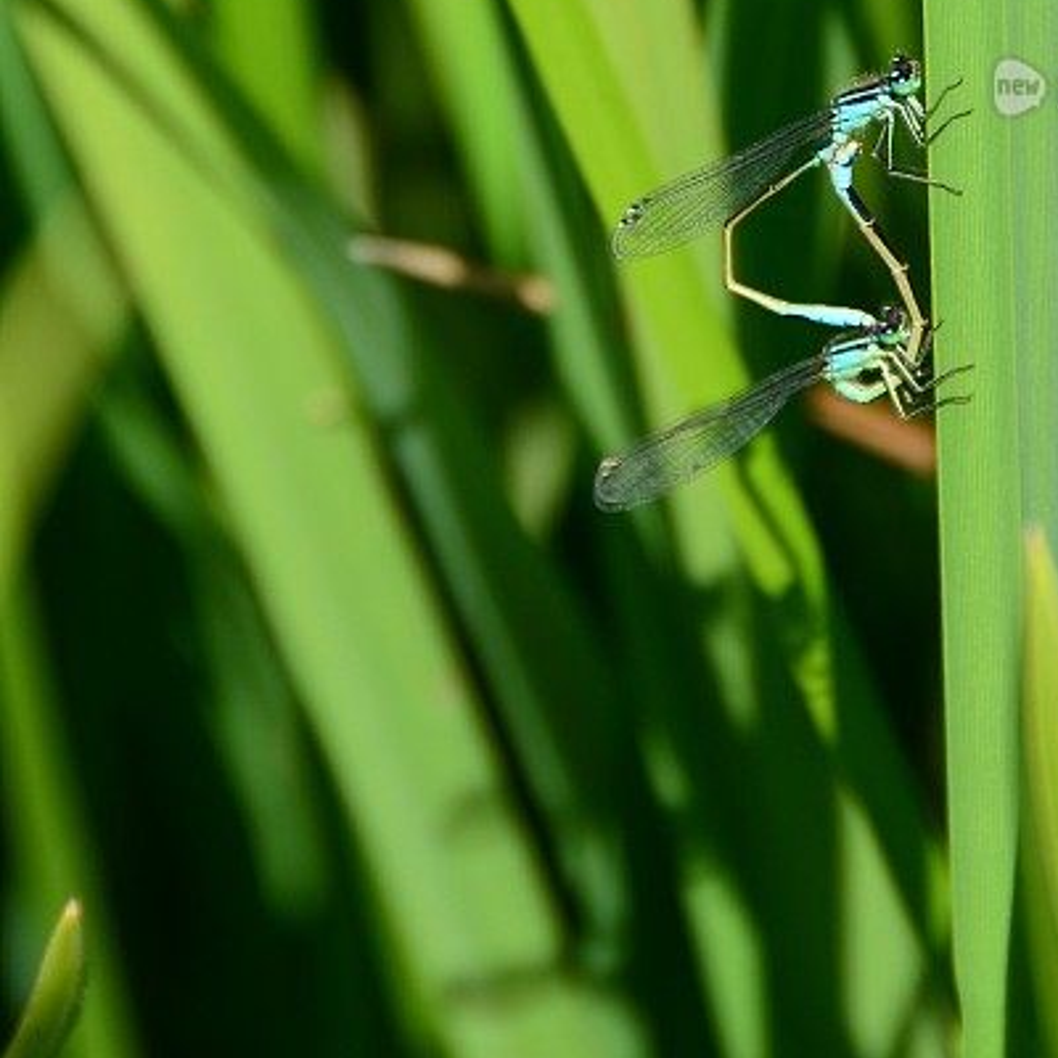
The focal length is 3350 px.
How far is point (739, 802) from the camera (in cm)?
21.9
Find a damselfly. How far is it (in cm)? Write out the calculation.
Pixel: (757, 406)
Edges: (593, 488), (929, 339)
Apparent size = sqrt((929 - 593)^2 + (488 - 339)^2) = 368 px
Real size ≈ 2.4 cm
Depth = focal length * real size / apparent size = 3350 * 2.4 / 368 = 21.8 cm
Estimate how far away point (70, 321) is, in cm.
25.0
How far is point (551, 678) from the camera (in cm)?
23.1
